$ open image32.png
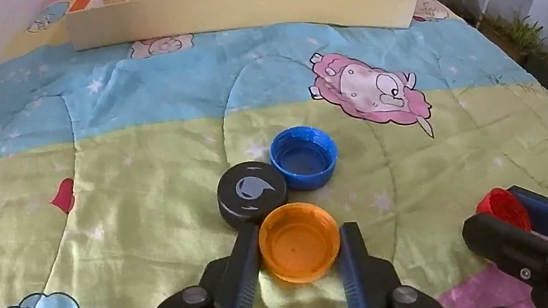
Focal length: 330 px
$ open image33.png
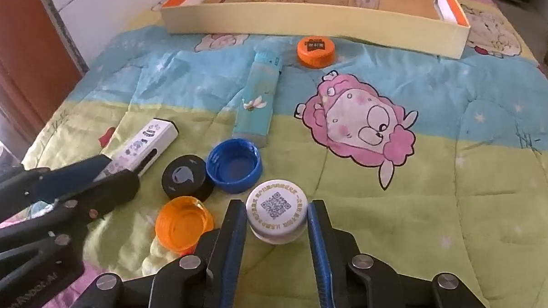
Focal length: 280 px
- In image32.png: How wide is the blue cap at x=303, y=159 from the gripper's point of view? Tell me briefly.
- Probably around 1.2 inches.
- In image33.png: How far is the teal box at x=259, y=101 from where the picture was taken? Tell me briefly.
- Maybe 7.2 inches.
